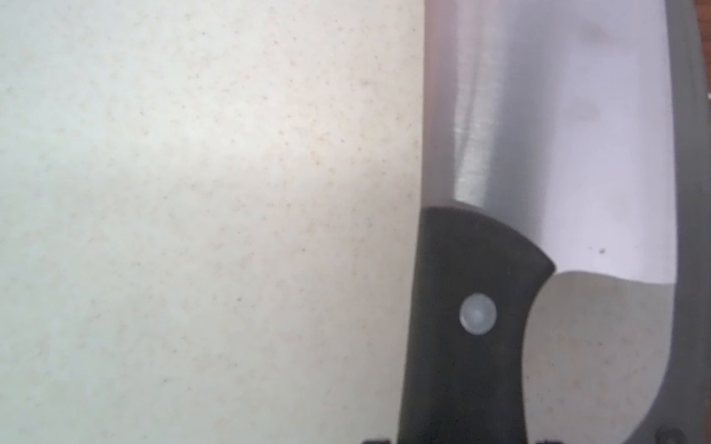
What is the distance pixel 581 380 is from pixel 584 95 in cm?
7.5

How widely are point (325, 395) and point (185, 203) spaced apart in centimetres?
7.4

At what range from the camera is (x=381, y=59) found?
144 mm

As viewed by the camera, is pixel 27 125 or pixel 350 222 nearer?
pixel 350 222

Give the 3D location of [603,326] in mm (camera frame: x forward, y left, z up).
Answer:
(112, -73, -29)

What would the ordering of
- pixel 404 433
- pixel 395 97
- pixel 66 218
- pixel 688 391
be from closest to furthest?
pixel 404 433, pixel 688 391, pixel 395 97, pixel 66 218

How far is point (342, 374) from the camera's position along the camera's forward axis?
0.429ft

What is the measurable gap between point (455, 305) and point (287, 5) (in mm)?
121

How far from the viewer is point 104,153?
162 mm

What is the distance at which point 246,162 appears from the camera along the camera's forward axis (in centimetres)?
14.9

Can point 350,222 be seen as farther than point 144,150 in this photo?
No

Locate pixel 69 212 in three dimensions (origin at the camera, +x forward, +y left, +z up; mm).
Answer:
(161, 90, 3)

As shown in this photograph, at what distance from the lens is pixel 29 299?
0.159 meters

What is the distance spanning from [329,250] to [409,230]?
0.026m

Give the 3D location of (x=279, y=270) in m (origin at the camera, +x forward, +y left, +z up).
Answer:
(0.141, 0.022, -0.014)

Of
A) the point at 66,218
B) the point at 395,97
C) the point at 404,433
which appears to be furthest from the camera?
the point at 66,218

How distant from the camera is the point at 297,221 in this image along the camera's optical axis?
14.2 cm

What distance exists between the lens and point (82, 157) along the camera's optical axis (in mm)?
164

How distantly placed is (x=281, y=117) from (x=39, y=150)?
8.3 centimetres

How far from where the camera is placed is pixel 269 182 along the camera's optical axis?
0.146 meters

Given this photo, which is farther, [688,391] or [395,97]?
[395,97]

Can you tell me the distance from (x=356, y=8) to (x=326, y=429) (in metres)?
0.129

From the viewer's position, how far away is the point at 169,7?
16.7 cm
